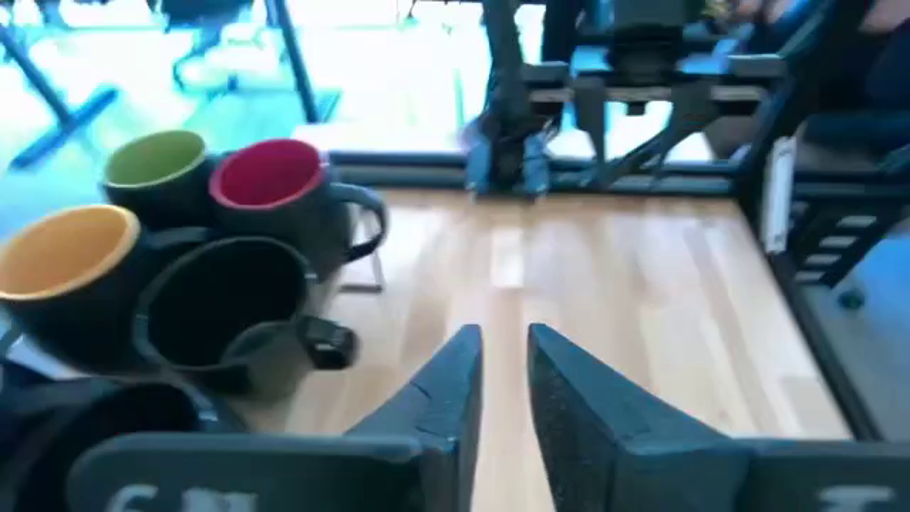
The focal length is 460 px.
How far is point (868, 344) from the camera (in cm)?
155.2
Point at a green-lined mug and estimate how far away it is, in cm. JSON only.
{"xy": [159, 168], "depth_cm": 38.7}
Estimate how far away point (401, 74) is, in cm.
254.6
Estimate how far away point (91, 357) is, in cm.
31.5
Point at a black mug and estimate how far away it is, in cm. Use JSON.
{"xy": [302, 208], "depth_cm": 34.1}
